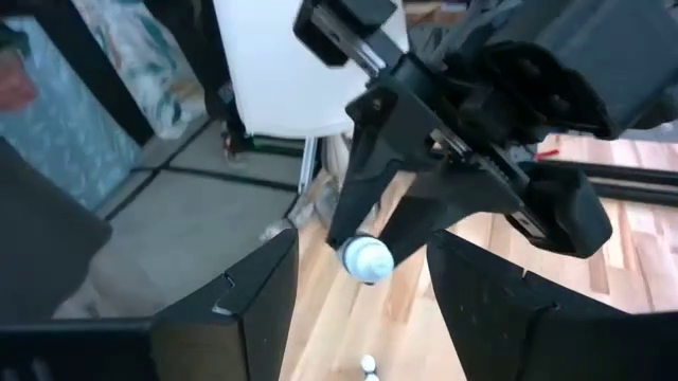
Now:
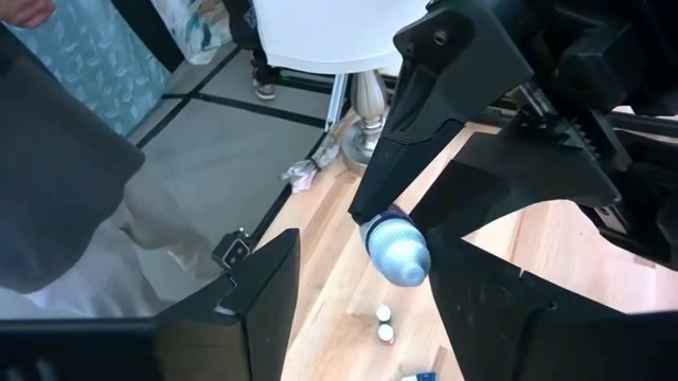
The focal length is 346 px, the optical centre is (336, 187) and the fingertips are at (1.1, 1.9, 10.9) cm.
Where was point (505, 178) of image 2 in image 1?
[441, 200]
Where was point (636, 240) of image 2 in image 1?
[551, 240]
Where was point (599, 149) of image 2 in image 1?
[505, 173]
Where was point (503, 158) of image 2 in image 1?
[437, 186]
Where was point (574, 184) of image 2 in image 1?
[489, 198]
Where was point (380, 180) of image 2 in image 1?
[348, 210]
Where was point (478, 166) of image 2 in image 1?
[422, 196]
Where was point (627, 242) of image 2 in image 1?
[548, 244]
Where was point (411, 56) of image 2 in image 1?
[360, 120]
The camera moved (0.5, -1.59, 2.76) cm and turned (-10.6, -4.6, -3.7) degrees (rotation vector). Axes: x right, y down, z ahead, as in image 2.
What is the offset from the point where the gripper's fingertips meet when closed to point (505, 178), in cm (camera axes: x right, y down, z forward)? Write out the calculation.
Match in image 1: (441, 200)
Lens distortion: small
Without the rotation = (441, 200) rotated by (10.6, 4.6, 3.7) degrees = (474, 143)
Disparity in y = 143 - 178 = -35 px
Pixels from centre = 143 - 187 = -44 px
Depth = (focal length × move down - pixels from centre × move ahead) / disparity = (346 × (-1.59) - (-44) × 2.76) / (-35) = (-550.14 - (-121.44)) / (-35) = -428.7 / (-35) = 12.2 cm
Right of the camera = (x - centre x) × depth / focal length = (505 - 336) × 12.2 / 346 = 6.0 cm
Down from the camera = (y - centre y) × depth / focal length = (178 - 187) × 12.2 / 346 = -0.3 cm
Offset = (right, down, depth) - fingertips = (6.0, -0.3, 12.2) - (1.1, 1.9, 10.9) = (4.9, -2.2, 1.3) cm
Between the fingers? no
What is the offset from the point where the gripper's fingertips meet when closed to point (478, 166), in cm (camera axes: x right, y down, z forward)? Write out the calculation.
Match in image 1: (422, 196)
Lens distortion: small
Without the rotation = (422, 196) rotated by (10.6, 4.6, 3.7) degrees = (455, 138)
Disparity in y = 138 - 166 = -28 px
Pixels from centre = 138 - 187 = -49 px
Depth = (focal length × move down - pixels from centre × move ahead) / disparity = (346 × (-1.59) - (-49) × 2.76) / (-28) = (-550.14 - (-135.24)) / (-28) = -414.9 / (-28) = 14.8 cm
Right of the camera = (x - centre x) × depth / focal length = (478 - 336) × 14.8 / 346 = 6.1 cm
Down from the camera = (y - centre y) × depth / focal length = (166 - 187) × 14.8 / 346 = -0.9 cm
Offset = (right, down, depth) - fingertips = (6.1, -0.9, 14.8) - (1.1, 1.9, 10.9) = (5.0, -2.8, 3.9) cm
Between the fingers? no
